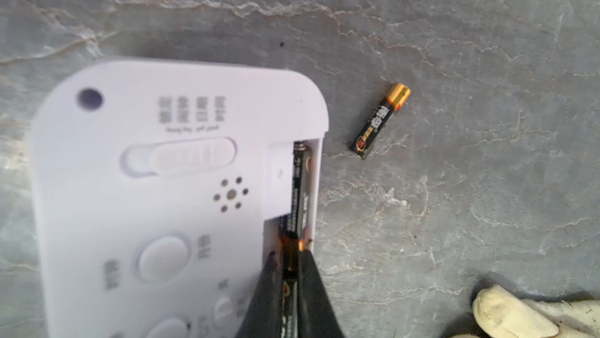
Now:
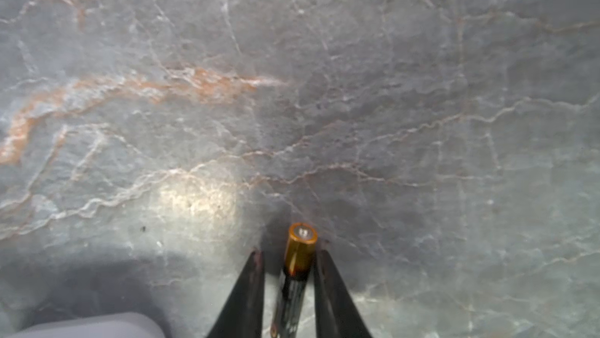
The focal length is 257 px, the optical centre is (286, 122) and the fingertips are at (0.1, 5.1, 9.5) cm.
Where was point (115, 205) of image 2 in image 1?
[268, 15]
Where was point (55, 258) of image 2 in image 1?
[187, 43]
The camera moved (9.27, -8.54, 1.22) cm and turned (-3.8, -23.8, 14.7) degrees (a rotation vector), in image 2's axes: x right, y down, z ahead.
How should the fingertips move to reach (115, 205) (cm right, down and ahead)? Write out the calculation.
Match in image 1: (268, 15)
Lens distortion: small
Without the rotation = (268, 15) rotated by (3.8, 23.8, -14.7) degrees = (346, -16)
Disparity in x = 346 - 115 = 231 px
Pixels from centre = 346 - 286 = 60 px
Depth = (focal length · move right - pixels from centre · move ahead) / disparity = (257 · 9.27 - 60 · 1.22) / 231 = (2382.39 - 73.2) / 231 = 2309.19 / 231 = 10.0 cm
Right of the camera ≈ -6.7 cm
Down from the camera ≈ 3.0 cm
From the fingertips = (right, down, depth) - fingertips = (-6.7, 3.0, 10.0) - (0.1, 5.1, 9.5) = (-6.8, -2.1, 0.5) cm
Would closing now pinch that exact spot? no
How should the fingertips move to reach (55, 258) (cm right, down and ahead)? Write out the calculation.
Match in image 1: (187, 43)
Lens distortion: small
Without the rotation = (187, 43) rotated by (3.8, 23.8, -14.7) degrees = (279, 44)
Disparity in x = 279 - 55 = 224 px
Pixels from centre = 279 - 286 = -7 px
Depth = (focal length · move right - pixels from centre · move ahead) / disparity = (257 · 9.27 - (-7) · 1.22) / 224 = (2382.39 - (-8.54)) / 224 = 2390.93 / 224 = 10.7 cm
Right of the camera ≈ -9.7 cm
Down from the camera ≈ 5.3 cm
From the fingertips = (right, down, depth) - fingertips = (-9.7, 5.3, 10.7) - (0.1, 5.1, 9.5) = (-9.8, 0.2, 1.2) cm
Would closing now pinch that exact spot? no
